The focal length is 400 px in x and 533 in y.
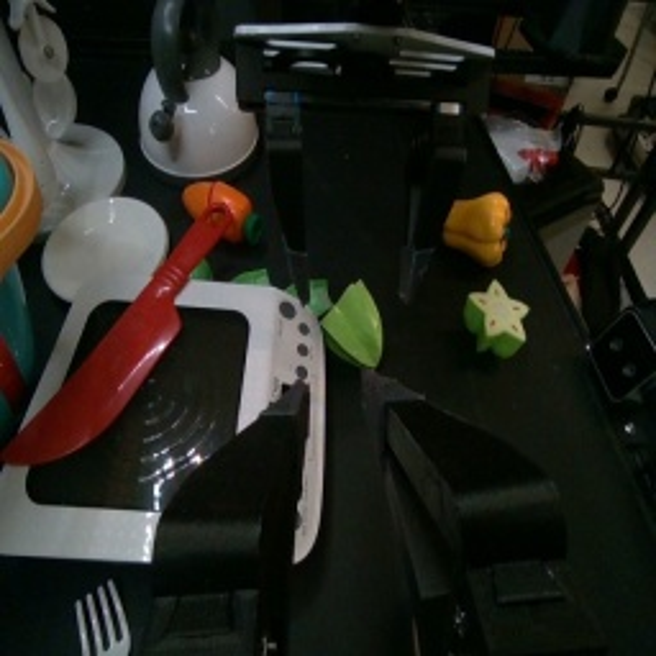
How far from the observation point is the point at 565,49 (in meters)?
0.58
